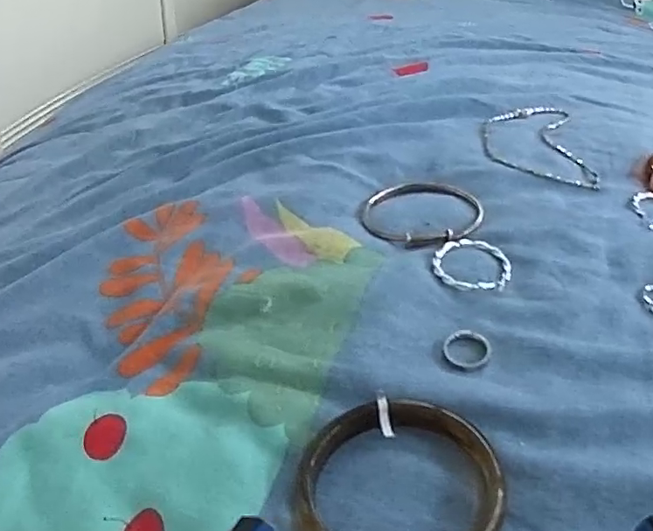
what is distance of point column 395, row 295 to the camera About 10.2 in from the camera.
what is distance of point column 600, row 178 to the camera About 13.1 in from the camera.
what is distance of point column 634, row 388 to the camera About 7.7 in from the camera.
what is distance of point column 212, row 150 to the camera About 16.4 in from the camera.
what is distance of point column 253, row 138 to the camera About 16.4 in from the camera.
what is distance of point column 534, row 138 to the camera About 15.3 in from the camera.
